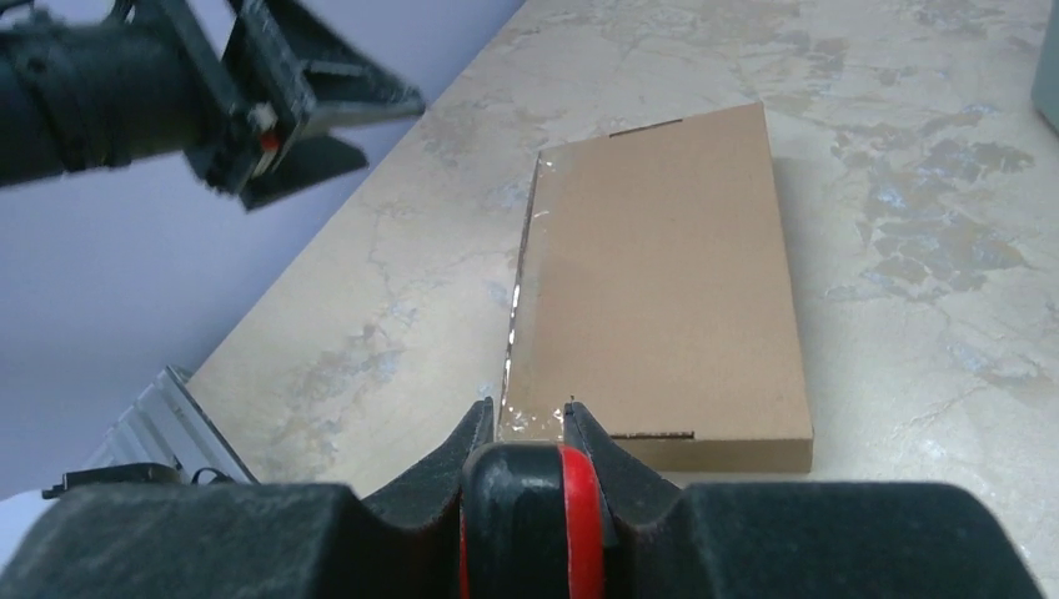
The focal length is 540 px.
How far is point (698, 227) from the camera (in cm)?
36.5
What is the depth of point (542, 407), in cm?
34.1
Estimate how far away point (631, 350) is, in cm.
33.8
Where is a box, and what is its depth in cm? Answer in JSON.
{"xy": [656, 327], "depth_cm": 34.1}
